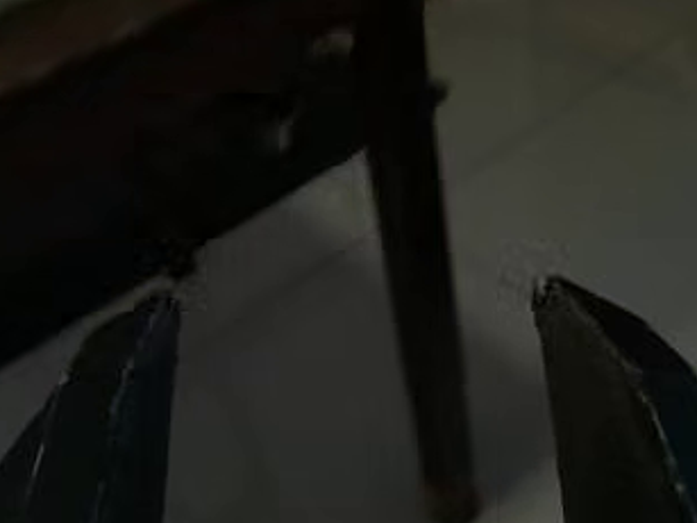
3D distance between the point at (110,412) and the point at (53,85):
42.9 cm
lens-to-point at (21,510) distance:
7.6 cm
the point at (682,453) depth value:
8.1 cm
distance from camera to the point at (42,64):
47.2 cm
